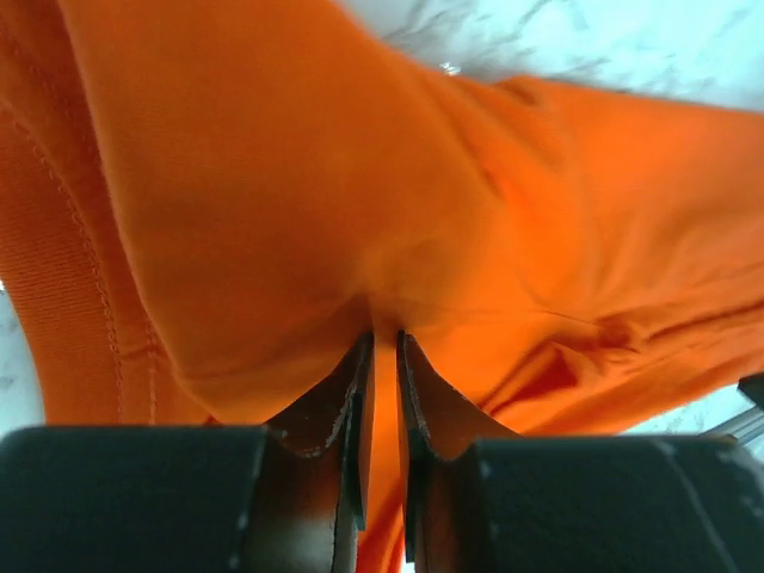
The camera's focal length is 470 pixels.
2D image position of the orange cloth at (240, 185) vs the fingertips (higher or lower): Higher
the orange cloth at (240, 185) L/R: Left
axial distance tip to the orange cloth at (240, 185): 0.006 metres
